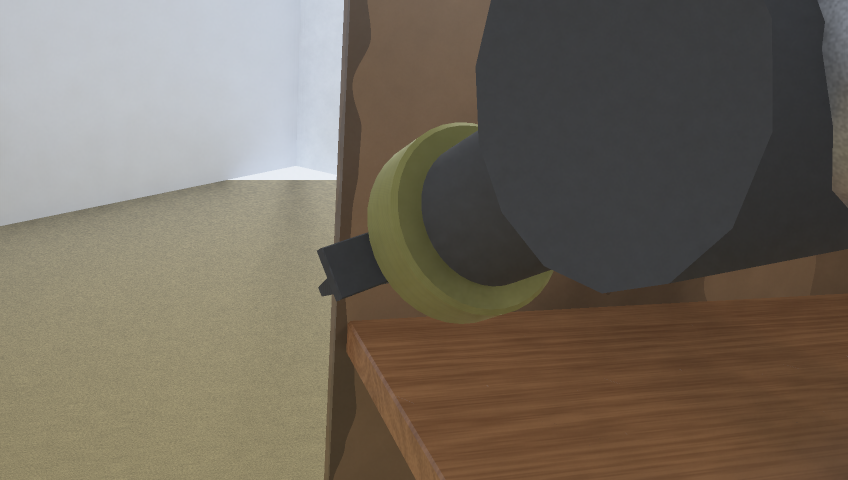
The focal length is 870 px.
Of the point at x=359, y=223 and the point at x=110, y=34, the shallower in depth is the point at x=359, y=223.
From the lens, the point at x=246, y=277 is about 314 cm away.
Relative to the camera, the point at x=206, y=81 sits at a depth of 427 cm.
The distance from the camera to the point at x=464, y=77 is 69 cm.
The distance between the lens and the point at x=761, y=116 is 18 cm.
